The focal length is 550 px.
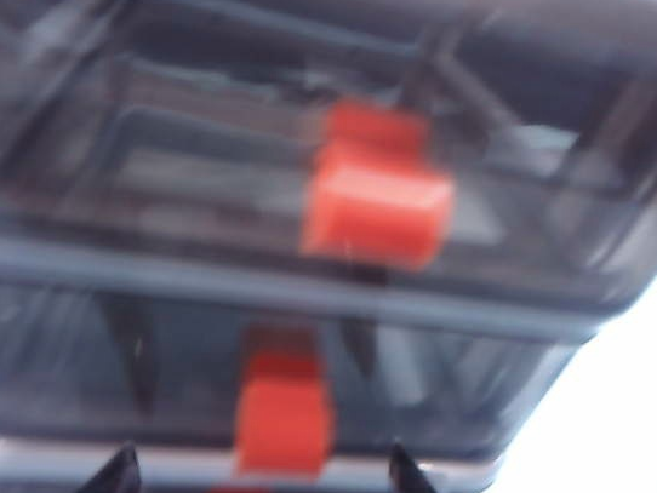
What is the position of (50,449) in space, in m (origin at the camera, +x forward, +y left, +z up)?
(0.106, 0.054, -0.040)

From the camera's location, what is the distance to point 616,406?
25.7cm

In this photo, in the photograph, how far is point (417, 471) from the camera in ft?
0.29

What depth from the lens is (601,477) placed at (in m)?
0.22

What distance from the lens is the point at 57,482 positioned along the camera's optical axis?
10.9cm

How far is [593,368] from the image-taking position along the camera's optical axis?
0.907 ft

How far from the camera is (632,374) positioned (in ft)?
0.92

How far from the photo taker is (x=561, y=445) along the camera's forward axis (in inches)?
8.91

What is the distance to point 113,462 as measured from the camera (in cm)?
8.8

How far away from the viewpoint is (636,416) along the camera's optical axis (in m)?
0.26
